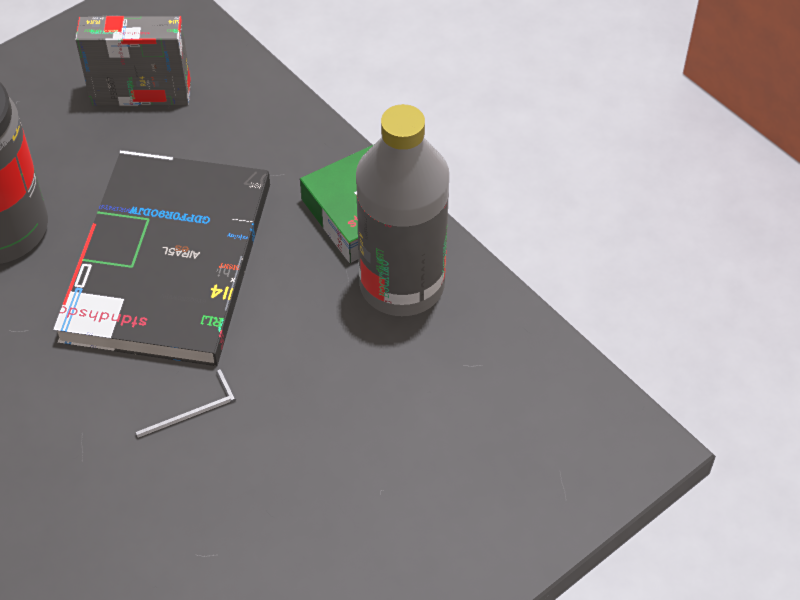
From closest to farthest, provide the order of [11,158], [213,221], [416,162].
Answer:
[416,162] → [11,158] → [213,221]

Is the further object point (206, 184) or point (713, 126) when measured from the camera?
point (713, 126)

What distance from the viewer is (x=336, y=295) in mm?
1161

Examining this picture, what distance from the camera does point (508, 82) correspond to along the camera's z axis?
2261mm

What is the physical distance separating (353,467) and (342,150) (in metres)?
0.30

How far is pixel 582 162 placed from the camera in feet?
7.11

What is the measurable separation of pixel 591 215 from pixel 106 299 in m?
1.10

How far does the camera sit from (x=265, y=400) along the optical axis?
110.4 centimetres

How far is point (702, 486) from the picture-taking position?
1856 mm

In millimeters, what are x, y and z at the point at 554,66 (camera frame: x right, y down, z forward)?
(234, -354, 2281)

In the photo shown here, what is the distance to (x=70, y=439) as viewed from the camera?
1.08m

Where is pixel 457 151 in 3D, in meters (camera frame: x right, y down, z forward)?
(0.083, -0.215, 2.180)

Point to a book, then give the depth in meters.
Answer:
(165, 258), 1.159 meters

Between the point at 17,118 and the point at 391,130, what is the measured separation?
288 mm

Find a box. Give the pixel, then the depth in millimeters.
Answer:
[134,60], 1234 millimeters

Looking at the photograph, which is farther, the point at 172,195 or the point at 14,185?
the point at 172,195

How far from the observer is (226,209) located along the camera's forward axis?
3.897 feet

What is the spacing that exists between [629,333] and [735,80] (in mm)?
446

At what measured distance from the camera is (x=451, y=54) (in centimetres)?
229.6
